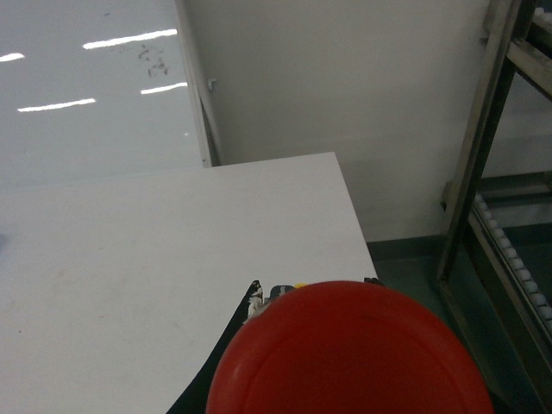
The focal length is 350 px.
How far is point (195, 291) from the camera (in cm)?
45.1
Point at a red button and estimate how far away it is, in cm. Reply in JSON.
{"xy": [349, 354], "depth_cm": 6.9}
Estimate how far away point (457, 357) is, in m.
0.069
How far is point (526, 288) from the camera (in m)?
0.899
